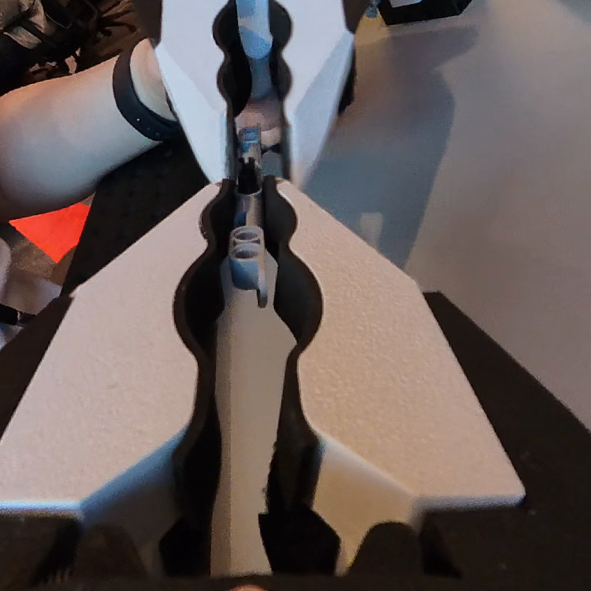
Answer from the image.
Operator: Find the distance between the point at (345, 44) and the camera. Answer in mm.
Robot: It's roughly 178 millimetres from the lens.
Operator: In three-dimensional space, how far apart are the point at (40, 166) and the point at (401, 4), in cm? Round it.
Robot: 26 centimetres or so.
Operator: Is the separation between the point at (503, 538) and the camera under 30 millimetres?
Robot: No
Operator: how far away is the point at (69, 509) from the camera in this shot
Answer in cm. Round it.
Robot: Depth: 6 centimetres.
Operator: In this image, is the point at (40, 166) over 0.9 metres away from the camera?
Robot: No
